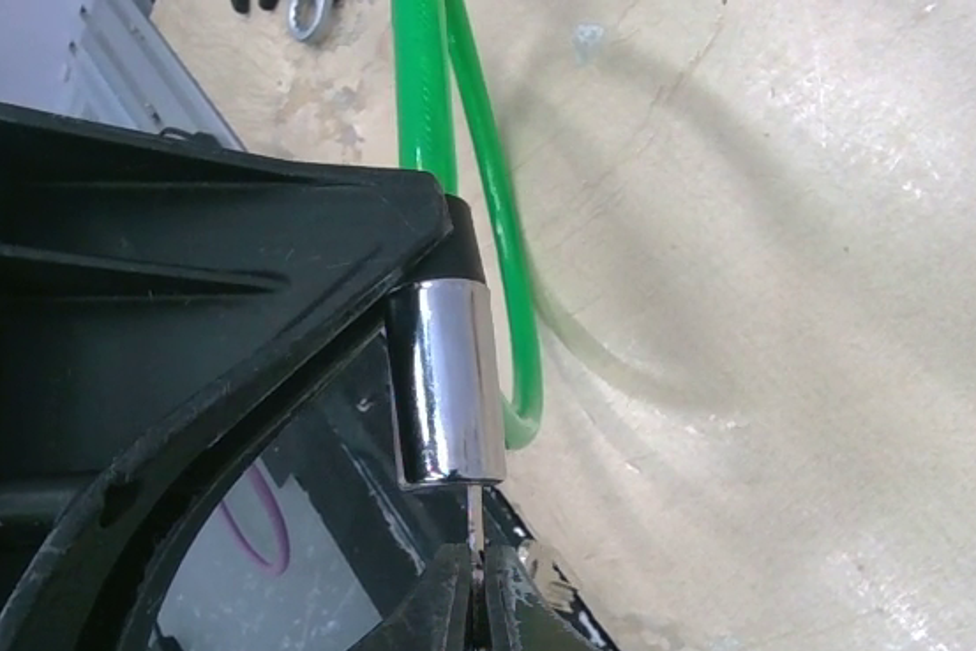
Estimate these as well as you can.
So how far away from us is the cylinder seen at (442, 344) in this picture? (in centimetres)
14.2 centimetres

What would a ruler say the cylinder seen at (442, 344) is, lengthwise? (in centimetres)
3.9 centimetres

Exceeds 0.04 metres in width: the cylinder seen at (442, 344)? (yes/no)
no

